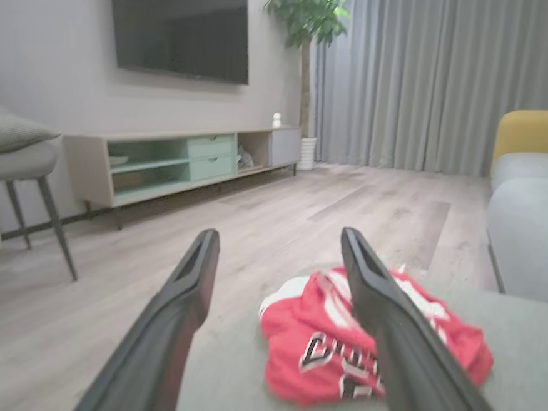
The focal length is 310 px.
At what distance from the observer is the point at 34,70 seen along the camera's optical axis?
61.25 inches

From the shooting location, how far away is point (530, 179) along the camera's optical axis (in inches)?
48.68

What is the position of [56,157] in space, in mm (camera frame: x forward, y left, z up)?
(1096, 781, 174)

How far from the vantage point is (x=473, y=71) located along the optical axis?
10.117 ft

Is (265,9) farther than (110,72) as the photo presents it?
Yes

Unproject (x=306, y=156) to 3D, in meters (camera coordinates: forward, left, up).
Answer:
(3.474, -0.370, 0.551)

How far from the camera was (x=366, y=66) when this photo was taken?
11.999 ft

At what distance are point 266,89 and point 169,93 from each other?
3.896ft

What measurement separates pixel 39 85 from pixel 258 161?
1698mm

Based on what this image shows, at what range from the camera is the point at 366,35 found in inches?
141.41

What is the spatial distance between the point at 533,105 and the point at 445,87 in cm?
83.8

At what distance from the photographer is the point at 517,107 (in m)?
2.934

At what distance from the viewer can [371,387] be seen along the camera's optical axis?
0.247 meters

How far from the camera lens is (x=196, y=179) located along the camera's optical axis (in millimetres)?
2100

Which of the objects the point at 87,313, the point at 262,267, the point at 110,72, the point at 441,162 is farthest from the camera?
the point at 441,162

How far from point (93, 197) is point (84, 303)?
840 millimetres

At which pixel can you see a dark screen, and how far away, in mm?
(178,28), 2091 mm

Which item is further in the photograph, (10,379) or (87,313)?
(87,313)
